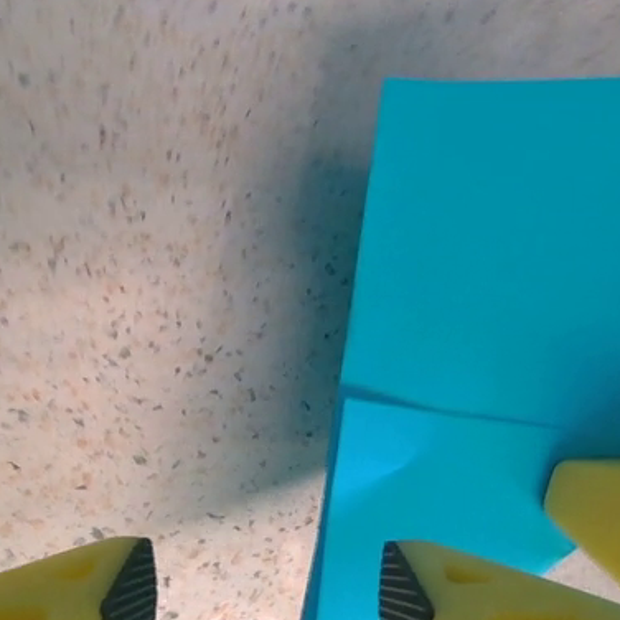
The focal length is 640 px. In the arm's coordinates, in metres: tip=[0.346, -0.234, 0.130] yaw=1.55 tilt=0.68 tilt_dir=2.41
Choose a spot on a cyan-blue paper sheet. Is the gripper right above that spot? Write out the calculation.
Cyan-blue paper sheet: pixel (553, 276)
Spot straight below the gripper: (90, 451)
Error right in the image: about 0.104 m
Error up in the image: about 0.051 m
Image right, in the arm's axes = (cos(yaw), sin(yaw)) = (cos(1.55), sin(1.55)) = (0.021, 1.000)
Image up, in the arm's axes = (-sin(yaw), cos(yaw)) = (-1.000, 0.021)
Move = error right * image right + error up * image up = 0.104 * (0.021, 1.000) + 0.051 * (-1.000, 0.021) = (-0.049, 0.105) m
New position = tip + move = (0.346, -0.234) + (-0.049, 0.105) = (0.297, -0.129) m
Length of the move = sqrt((-0.049)^2 + 0.105^2) = 0.116 m
Lined up (within 0.02 m)? 0.116 >= 0.02, so no
